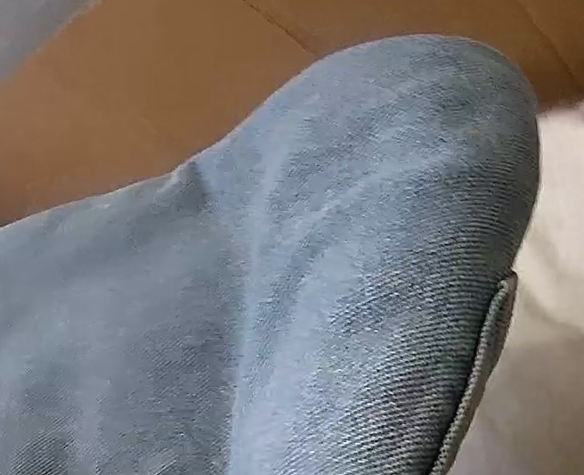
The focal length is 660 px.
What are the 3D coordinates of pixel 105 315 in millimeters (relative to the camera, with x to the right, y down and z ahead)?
(-50, 20, 171)

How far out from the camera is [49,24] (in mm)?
464

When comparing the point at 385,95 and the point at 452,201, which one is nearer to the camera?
the point at 452,201

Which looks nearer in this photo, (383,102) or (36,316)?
(383,102)

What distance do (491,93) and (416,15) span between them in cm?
20.7

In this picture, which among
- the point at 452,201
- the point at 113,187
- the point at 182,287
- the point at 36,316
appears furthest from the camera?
the point at 113,187

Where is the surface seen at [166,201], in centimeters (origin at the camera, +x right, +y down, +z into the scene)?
(-3.3, -1.0, 17.4)

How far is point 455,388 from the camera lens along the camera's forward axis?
95 millimetres

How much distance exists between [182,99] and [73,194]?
19.8 cm

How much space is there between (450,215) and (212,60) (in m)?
0.32

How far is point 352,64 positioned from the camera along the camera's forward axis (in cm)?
15.0

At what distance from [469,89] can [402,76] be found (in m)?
0.02

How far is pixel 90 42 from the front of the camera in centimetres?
40.6

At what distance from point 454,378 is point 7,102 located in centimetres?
48.0

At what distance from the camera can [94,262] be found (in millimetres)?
180

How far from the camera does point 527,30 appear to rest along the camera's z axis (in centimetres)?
29.8

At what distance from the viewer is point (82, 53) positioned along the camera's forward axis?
41.9cm

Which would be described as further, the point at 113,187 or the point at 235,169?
the point at 113,187

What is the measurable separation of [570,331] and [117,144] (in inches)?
14.20

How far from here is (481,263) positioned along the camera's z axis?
0.342 ft

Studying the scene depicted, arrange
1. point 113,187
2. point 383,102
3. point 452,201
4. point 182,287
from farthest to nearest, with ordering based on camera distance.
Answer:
point 113,187, point 182,287, point 383,102, point 452,201

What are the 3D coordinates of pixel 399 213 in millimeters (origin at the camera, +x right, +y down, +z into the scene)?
(18, -4, 113)

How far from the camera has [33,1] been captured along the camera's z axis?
45.0 centimetres
